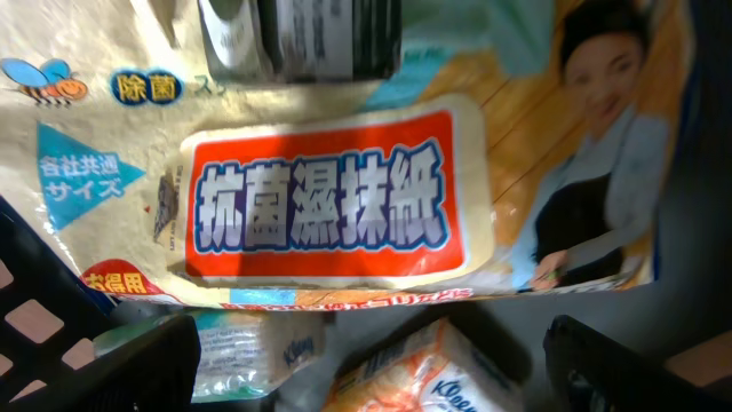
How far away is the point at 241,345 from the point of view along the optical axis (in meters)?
0.124

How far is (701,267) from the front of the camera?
0.124 m

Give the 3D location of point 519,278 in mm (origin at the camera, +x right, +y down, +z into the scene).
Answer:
(41, 20, 101)

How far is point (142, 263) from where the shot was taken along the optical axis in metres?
0.117

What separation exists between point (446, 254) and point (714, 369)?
0.347ft

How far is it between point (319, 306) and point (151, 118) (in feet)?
0.257

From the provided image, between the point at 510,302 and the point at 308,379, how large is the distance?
0.110m

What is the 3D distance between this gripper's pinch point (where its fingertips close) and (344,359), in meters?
0.094

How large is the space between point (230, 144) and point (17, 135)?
5.9 centimetres

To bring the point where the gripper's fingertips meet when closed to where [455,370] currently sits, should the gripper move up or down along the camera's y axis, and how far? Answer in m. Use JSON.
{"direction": "down", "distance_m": 0.027}

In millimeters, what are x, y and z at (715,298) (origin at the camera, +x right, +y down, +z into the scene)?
(118, 31, 126)

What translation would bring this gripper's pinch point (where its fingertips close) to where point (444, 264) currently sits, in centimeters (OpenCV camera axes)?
(2.1, -1.9, 0.1)

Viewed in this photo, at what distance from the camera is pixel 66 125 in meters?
0.109

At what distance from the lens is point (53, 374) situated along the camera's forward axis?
0.162 meters

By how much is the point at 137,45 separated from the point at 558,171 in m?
0.119

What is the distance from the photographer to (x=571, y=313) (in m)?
0.143

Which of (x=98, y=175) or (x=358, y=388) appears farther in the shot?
(x=358, y=388)

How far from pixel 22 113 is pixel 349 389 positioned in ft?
0.502

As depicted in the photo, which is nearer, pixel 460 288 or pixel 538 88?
pixel 538 88

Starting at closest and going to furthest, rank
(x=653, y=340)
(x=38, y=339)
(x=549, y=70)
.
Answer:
1. (x=549, y=70)
2. (x=653, y=340)
3. (x=38, y=339)

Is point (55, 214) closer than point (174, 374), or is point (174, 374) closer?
point (174, 374)

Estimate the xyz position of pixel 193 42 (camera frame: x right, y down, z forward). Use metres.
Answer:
(-0.051, -0.048, 0.108)

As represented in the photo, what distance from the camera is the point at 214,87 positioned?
4.46 inches

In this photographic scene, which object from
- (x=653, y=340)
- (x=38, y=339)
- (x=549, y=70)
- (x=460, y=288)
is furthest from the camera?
(x=38, y=339)

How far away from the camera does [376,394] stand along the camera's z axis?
151 mm

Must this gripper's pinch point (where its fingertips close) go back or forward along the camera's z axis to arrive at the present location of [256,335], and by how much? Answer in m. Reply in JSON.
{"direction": "forward", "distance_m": 0.029}

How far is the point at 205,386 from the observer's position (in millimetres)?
124
